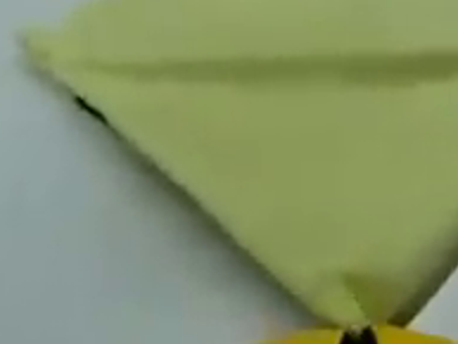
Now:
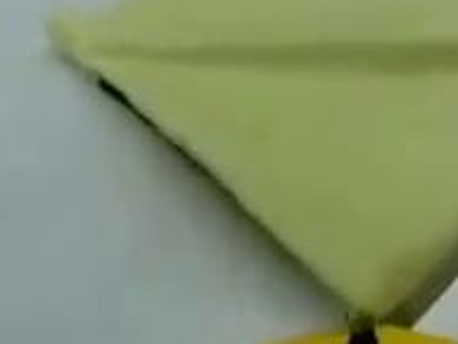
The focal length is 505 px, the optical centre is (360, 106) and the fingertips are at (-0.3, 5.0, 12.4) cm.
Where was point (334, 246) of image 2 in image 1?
[311, 265]
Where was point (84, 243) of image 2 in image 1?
[68, 263]
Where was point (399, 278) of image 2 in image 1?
[380, 291]
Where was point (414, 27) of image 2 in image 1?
[385, 35]
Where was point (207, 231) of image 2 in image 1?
[189, 248]
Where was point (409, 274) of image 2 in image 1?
[391, 285]
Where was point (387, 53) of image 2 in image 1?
[360, 63]
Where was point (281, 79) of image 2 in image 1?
[259, 93]
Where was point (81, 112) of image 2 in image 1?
[58, 125]
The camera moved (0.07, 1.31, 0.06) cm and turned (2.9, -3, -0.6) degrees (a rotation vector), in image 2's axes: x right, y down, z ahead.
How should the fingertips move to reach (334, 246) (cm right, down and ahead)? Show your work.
Match in image 1: (311, 265)
Lens distortion: small
Corrected for the turn = (311, 265) rotated by (-2.9, 3, 0.6) degrees = (335, 293)
Parallax in y = 293 - 246 = 47 px
Pixels from centre = 293 - 106 = 187 px
Depth = (focal length · move down - pixels from centre · move ahead) / parallax = (505 · 1.31 - 187 · 0.06) / 47 = (661.55 - 11.22) / 47 = 650.33 / 47 = 13.8 cm
Right of the camera = (x - centre x) · depth / focal length = (334 - 360) · 13.8 / 505 = -0.7 cm
Down from the camera = (y - centre y) · depth / focal length = (246 - 106) · 13.8 / 505 = 3.8 cm
From the fingertips = (right, down, depth) - fingertips = (-0.7, 3.8, 13.8) - (-0.3, 5.0, 12.4) = (-0.4, -1.2, 1.4) cm
Would the fingertips close on that exact spot? maybe
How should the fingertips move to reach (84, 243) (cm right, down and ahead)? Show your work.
Match in image 1: (68, 263)
Lens distortion: too large to triangulate
Depth by eye ≈ 14.5 cm
Right of the camera ≈ -9.2 cm
Down from the camera ≈ 4.5 cm
From the fingertips = (right, down, depth) - fingertips = (-9.2, 4.5, 14.5) - (-0.3, 5.0, 12.4) = (-8.9, -0.5, 2.1) cm
Would the fingertips close on that exact spot? no
